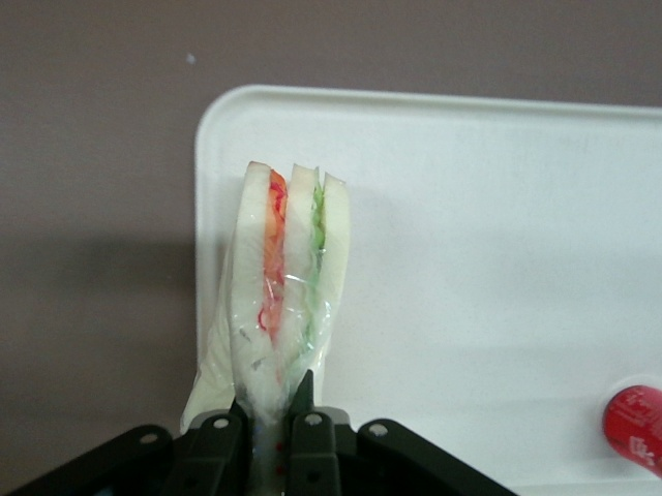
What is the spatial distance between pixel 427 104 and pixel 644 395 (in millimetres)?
234

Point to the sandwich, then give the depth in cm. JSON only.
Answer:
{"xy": [286, 289], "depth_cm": 13.6}

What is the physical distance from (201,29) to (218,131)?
0.189 feet

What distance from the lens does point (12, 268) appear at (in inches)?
8.92

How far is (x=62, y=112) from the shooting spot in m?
0.221

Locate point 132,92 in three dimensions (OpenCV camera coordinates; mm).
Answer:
(-113, -90, 223)

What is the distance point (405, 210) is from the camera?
0.241m

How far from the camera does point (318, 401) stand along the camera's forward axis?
0.761 feet

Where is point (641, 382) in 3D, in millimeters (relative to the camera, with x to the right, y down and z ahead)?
(207, 87, 268)

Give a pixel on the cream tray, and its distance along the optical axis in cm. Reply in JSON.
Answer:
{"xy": [498, 258], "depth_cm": 24.9}

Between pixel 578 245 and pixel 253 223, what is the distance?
0.216m

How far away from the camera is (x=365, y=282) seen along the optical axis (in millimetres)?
243

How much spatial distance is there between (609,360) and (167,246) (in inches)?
11.48

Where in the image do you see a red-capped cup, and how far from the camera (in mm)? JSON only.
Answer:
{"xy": [633, 426], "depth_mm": 252}

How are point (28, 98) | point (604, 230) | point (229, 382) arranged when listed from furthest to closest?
point (604, 230), point (28, 98), point (229, 382)

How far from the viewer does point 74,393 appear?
23.6 cm

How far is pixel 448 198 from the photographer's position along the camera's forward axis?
243 millimetres

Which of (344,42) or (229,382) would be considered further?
(344,42)

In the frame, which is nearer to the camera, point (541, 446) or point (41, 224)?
point (41, 224)

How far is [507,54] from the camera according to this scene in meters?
0.239
